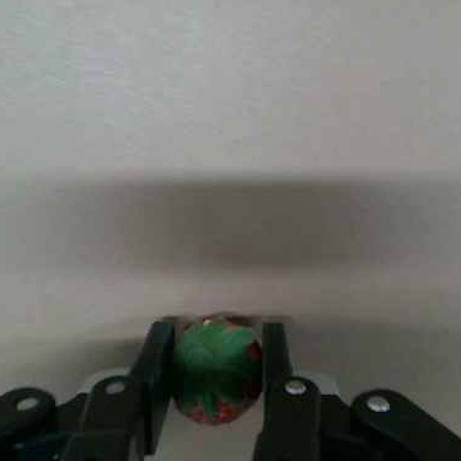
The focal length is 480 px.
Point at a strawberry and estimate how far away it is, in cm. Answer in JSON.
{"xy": [214, 375], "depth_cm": 13.5}
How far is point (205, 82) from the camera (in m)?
0.152
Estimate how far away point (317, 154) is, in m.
0.156
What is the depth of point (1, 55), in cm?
14.7
